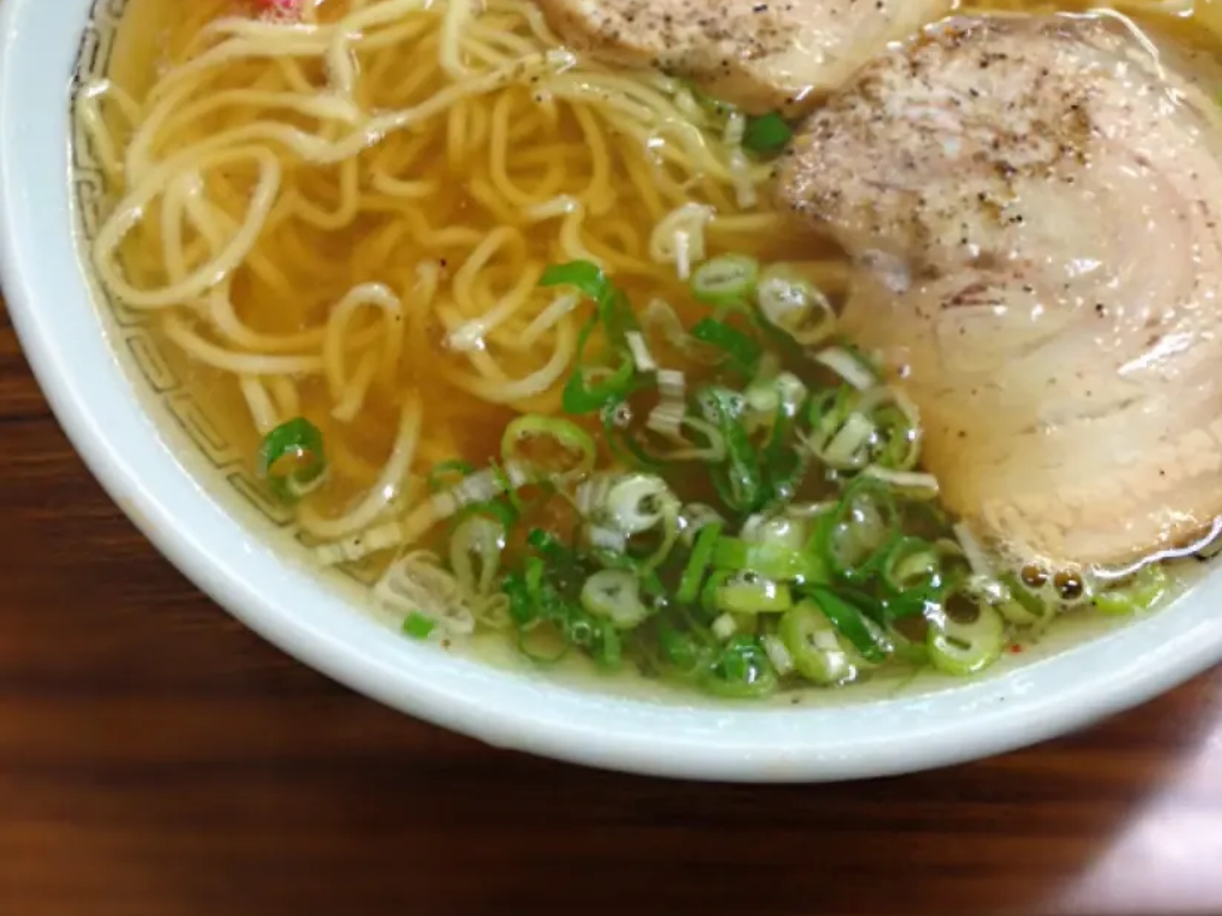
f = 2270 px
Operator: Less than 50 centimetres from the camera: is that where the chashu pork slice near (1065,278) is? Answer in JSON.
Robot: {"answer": true}
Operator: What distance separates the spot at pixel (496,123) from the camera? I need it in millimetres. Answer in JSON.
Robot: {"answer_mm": 334}
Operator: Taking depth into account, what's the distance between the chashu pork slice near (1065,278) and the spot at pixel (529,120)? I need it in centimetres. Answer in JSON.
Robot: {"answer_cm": 8.3}
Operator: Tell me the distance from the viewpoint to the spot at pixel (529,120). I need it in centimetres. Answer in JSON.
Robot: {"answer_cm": 33.7}
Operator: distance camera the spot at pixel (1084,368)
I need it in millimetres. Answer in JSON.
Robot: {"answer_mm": 306}
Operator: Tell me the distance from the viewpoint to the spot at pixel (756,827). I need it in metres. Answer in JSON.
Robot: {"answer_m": 0.289}
